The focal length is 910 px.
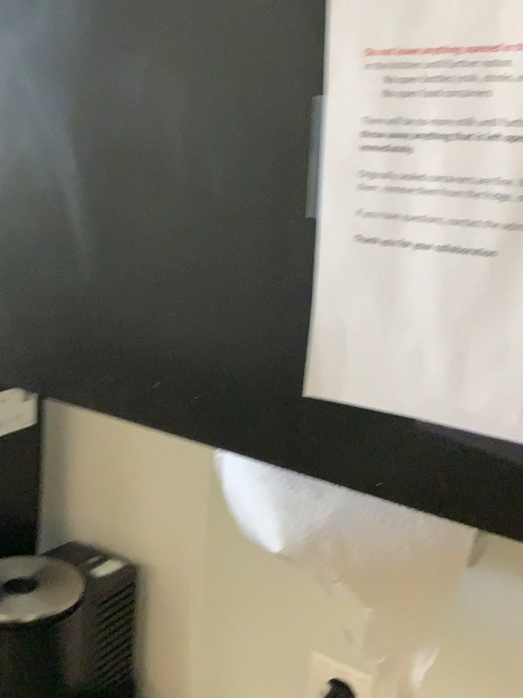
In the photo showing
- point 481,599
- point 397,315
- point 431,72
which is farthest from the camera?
point 481,599

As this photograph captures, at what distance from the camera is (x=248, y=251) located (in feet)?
1.95

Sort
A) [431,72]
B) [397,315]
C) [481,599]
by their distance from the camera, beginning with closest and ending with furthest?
[431,72] → [397,315] → [481,599]

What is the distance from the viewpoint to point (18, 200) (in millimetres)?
703

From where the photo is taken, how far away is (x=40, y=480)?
1.23m

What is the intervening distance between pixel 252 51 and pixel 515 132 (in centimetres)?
18

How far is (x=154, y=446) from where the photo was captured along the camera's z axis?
44.7 inches

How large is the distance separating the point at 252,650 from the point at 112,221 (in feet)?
2.15

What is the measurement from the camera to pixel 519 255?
49 centimetres

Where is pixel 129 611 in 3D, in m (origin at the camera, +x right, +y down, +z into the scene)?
(-0.16, 0.33, 1.16)

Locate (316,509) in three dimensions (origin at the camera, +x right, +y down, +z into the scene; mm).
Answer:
(47, 140, 816)

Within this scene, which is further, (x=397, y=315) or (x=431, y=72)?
(x=397, y=315)

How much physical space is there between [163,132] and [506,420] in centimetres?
30

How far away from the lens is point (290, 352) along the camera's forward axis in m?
0.59

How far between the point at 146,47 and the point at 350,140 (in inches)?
6.8

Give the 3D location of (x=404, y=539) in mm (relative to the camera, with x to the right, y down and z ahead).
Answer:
(120, 158, 784)

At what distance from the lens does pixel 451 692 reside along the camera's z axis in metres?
0.97

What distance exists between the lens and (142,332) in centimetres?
66

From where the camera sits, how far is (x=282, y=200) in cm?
57

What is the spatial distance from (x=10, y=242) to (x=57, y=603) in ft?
1.60

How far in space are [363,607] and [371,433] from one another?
1.30 ft
